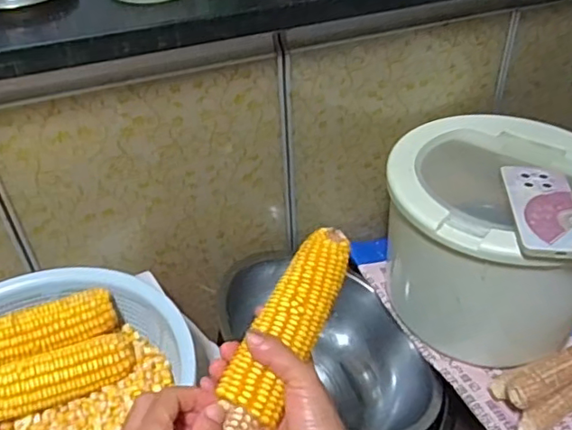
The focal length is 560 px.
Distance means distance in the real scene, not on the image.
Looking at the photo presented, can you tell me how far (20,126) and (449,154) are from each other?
525 millimetres

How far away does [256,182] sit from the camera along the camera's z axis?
76.3 cm

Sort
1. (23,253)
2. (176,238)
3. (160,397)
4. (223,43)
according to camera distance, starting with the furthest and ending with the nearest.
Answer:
(176,238), (23,253), (223,43), (160,397)

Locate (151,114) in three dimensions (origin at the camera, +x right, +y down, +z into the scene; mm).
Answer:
(-154, -116, 648)

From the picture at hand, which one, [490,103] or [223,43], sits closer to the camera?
[223,43]

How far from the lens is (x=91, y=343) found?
1.860 ft

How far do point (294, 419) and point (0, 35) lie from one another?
1.662ft

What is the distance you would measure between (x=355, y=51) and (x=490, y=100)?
0.260m

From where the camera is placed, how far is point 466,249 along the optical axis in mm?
593

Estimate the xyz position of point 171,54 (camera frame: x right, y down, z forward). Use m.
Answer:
(-0.124, -0.175, 0.611)

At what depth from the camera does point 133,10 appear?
24.48 inches

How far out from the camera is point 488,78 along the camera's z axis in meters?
0.803

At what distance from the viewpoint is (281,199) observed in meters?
0.795

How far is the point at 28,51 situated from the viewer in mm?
527

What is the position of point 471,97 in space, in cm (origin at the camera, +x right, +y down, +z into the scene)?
(27.5, -17.4, 81.1)

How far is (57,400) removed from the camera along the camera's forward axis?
55.0 cm

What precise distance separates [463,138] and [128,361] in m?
0.502

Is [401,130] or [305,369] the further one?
[401,130]

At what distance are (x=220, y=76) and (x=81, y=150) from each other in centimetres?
17.7

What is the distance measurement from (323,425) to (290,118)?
41.3 cm

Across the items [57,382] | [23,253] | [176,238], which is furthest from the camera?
[176,238]

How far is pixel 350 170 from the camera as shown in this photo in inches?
32.10
